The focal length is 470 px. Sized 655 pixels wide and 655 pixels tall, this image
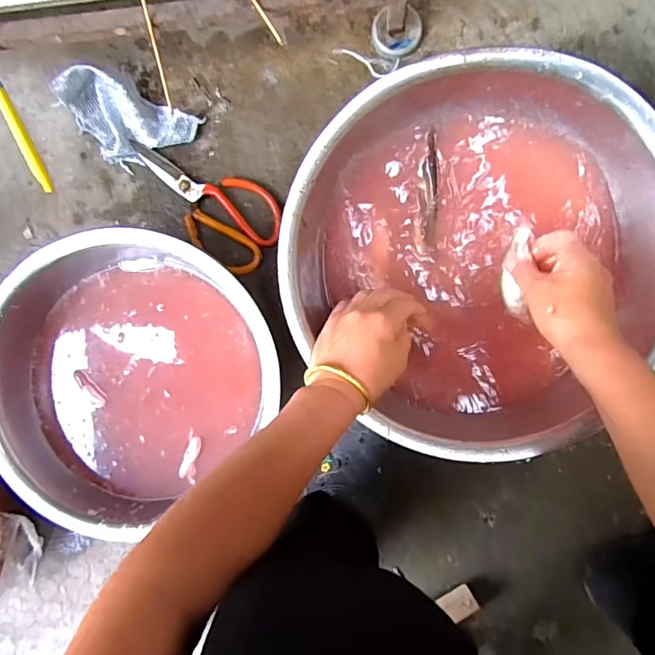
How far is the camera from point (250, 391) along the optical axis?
52.7 centimetres

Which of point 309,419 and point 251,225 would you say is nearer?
point 309,419

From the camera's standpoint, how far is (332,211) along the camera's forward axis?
0.508 m

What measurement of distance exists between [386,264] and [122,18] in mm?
369

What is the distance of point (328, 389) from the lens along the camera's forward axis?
1.294ft

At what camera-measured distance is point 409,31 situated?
52.8cm

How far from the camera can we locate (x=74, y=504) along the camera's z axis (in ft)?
1.681

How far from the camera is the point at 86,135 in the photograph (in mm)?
566

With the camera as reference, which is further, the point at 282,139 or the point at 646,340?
the point at 282,139

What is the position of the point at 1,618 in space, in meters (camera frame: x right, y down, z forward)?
(-0.420, 0.376, 0.607)

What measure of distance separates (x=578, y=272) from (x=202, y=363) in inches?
15.40

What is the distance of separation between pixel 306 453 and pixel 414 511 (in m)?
0.275

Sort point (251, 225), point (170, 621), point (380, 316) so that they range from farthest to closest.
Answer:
1. point (251, 225)
2. point (380, 316)
3. point (170, 621)

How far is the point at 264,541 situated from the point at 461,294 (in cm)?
34.3

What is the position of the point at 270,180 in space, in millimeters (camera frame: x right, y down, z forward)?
(-68, -175, 558)

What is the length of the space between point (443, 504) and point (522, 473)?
0.103m

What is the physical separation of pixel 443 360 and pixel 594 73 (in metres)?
0.301

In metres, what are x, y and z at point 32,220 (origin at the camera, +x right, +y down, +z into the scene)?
(-0.360, -0.130, 0.574)

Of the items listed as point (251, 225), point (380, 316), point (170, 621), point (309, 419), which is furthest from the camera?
point (251, 225)

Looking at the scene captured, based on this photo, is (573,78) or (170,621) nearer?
(170,621)

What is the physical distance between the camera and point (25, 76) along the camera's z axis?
0.573 m

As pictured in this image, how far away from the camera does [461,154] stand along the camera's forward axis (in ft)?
1.662

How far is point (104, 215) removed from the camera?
0.571m
